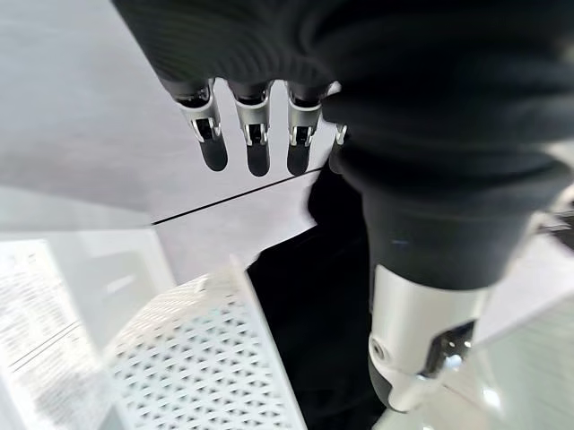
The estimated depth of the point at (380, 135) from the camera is 58 millimeters.
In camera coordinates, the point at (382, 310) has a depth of 83 millimeters.
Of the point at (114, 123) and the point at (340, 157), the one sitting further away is the point at (114, 123).
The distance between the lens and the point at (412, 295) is 73 millimeters.
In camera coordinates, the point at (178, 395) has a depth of 258 millimeters.
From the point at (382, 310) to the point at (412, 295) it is 14 millimeters.
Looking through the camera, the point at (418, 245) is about 63 millimeters away.
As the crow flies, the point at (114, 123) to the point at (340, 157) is 658 millimeters.
